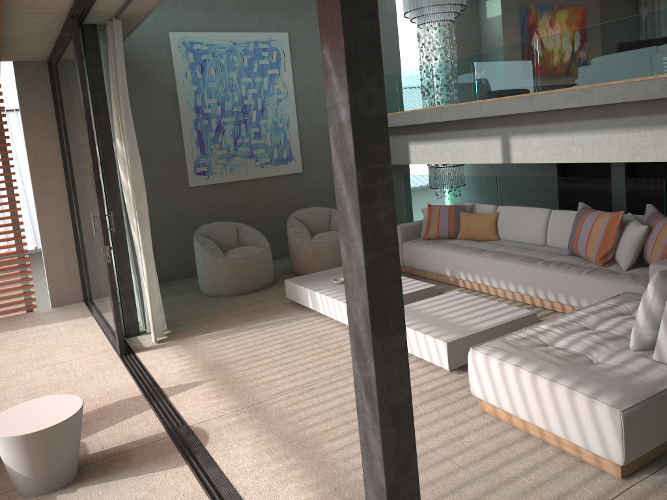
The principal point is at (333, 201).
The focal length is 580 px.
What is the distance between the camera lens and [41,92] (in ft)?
22.5

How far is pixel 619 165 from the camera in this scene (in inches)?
292

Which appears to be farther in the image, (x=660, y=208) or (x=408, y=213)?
(x=408, y=213)

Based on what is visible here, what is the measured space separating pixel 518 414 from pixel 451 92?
4.97 m

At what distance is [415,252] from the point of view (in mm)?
6638

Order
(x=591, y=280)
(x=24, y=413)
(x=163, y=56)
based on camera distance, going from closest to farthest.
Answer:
(x=24, y=413)
(x=591, y=280)
(x=163, y=56)

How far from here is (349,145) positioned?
5.14ft

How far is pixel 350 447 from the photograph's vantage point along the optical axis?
322cm

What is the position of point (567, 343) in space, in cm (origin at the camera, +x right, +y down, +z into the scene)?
(137, 83, 336)

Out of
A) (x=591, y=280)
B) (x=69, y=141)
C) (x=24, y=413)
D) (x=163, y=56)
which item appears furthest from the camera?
(x=163, y=56)

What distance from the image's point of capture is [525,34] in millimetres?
10120

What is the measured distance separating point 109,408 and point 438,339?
2375 mm

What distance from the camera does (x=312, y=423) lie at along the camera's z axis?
3528 millimetres

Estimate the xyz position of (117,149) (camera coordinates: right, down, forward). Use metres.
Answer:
(-2.00, -0.49, 5.34)

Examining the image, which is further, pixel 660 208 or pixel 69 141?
pixel 69 141

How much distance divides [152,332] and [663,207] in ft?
16.9

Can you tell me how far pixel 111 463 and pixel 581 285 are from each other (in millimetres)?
3713

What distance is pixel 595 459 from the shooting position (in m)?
2.79

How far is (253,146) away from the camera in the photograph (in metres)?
8.20

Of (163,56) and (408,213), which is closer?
(163,56)

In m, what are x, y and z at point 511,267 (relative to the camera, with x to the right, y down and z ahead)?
(1.67, 0.61, 5.39)

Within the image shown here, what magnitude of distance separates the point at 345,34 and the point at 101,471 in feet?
9.70

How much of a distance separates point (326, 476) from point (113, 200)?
3474mm
